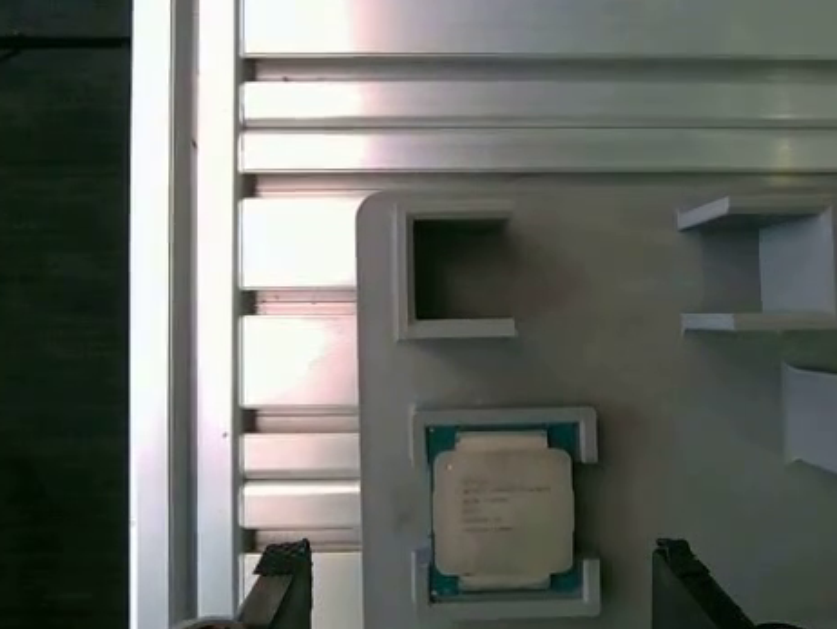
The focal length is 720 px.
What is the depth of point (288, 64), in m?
0.249
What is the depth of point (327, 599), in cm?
23.9
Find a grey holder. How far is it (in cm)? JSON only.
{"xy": [772, 249], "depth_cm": 23.2}
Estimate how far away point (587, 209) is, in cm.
24.1
